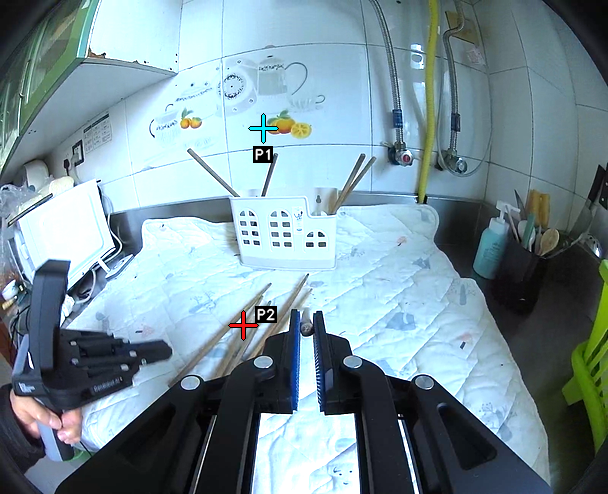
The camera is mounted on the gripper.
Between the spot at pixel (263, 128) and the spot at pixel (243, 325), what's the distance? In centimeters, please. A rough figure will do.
41 cm
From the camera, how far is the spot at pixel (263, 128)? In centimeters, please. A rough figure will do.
46 cm
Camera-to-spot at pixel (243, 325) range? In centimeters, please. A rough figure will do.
32 cm
